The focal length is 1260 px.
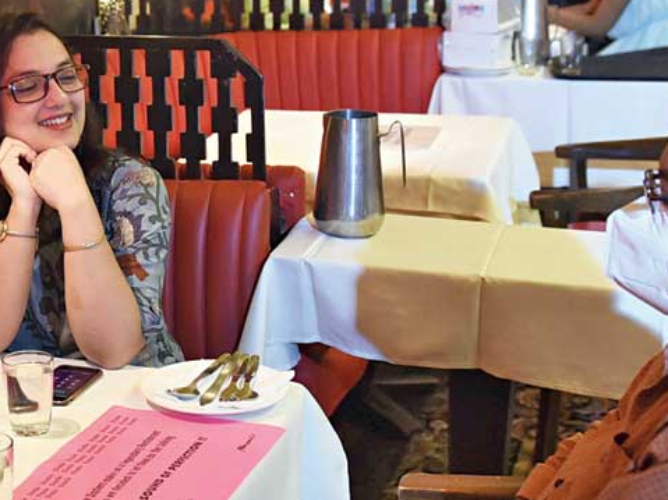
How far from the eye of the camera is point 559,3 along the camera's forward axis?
7.82m

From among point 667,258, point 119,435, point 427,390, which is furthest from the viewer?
point 427,390

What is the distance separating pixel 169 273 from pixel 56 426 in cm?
92

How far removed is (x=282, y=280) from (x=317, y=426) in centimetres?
70

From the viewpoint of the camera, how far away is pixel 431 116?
13.7 ft

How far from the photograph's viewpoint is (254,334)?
2630 mm

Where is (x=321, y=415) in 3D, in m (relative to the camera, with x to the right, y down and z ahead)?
(-0.02, 0.26, 2.01)

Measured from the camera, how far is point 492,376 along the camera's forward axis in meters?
2.64

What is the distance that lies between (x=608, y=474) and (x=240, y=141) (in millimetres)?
2404

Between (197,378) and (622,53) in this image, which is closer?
(197,378)

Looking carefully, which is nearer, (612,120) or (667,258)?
(667,258)

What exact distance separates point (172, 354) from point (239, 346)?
419 mm

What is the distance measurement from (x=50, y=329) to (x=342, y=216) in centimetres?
78

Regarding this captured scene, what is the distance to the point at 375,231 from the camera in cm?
282

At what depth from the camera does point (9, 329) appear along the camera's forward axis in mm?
2092

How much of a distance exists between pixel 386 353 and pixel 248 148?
57 centimetres

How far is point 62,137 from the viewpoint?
2.20 m

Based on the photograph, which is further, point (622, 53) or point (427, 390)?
point (622, 53)

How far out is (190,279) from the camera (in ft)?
8.71

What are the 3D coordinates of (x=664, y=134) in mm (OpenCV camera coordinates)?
(1166, -408, 4431)

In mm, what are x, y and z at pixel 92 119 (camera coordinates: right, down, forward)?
(-458, -249, 2404)

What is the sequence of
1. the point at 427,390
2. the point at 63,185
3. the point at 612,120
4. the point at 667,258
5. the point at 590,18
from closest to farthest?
the point at 667,258
the point at 63,185
the point at 427,390
the point at 612,120
the point at 590,18

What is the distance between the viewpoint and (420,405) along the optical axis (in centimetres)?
360
